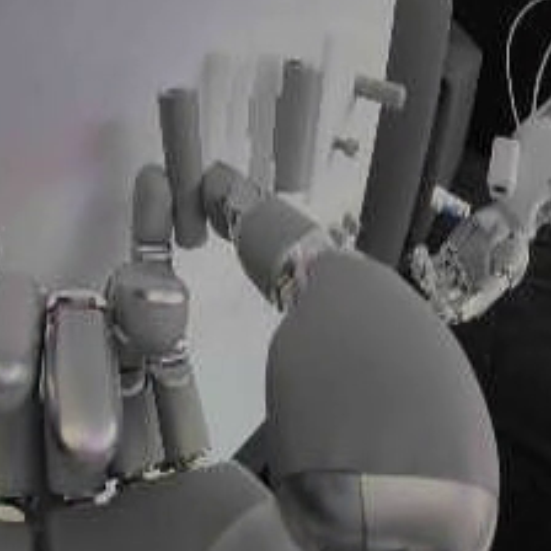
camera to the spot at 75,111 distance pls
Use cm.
Roughly 10.1 centimetres
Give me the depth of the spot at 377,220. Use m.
Roughly 0.506 metres
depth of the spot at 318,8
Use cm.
Roughly 20.3 centimetres
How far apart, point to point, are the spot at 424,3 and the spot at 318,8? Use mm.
Roughly 343 millimetres
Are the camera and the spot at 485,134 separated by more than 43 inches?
Yep
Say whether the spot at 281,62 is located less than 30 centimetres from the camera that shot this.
Yep
